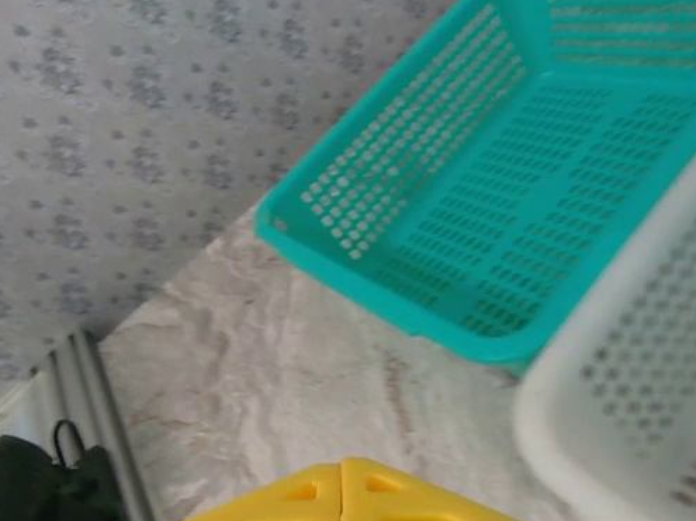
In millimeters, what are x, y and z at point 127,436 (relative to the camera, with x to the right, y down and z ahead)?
(-204, 163, 495)

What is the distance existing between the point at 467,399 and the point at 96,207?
0.474 m

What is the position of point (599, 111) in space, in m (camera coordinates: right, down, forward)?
(0.211, -0.125, 0.469)

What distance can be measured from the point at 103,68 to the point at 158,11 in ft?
0.271

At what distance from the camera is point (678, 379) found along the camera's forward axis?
0.277 meters

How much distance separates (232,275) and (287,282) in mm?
81

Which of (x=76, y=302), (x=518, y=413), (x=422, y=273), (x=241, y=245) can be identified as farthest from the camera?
(x=76, y=302)

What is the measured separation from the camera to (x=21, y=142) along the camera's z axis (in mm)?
555

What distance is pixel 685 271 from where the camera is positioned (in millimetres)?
265

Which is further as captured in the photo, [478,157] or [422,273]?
[478,157]

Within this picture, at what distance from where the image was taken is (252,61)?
650 millimetres

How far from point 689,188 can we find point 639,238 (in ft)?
0.113

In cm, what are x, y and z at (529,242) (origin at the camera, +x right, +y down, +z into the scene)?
(13.6, -1.3, 41.6)

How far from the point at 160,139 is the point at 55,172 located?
118 mm

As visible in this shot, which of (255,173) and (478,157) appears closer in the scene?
(478,157)

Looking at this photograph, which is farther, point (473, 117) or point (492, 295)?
point (473, 117)

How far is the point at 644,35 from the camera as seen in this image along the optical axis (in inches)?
17.74

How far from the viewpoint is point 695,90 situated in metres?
0.432

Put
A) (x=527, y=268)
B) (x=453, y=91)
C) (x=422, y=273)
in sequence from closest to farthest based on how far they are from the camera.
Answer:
(x=527, y=268) → (x=422, y=273) → (x=453, y=91)

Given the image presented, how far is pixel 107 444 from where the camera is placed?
19.46 inches

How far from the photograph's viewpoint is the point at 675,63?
17.42 inches

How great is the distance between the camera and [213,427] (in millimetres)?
452

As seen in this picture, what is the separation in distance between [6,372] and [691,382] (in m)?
0.690
